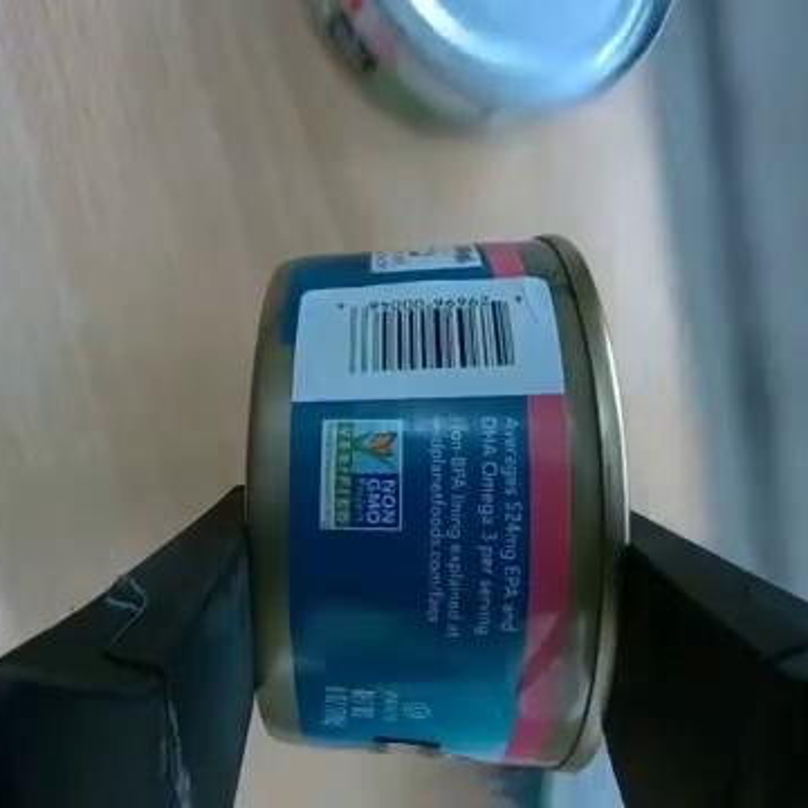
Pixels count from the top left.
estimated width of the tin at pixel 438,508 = 4 centimetres
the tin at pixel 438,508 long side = 7 centimetres
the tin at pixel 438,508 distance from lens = 8 centimetres
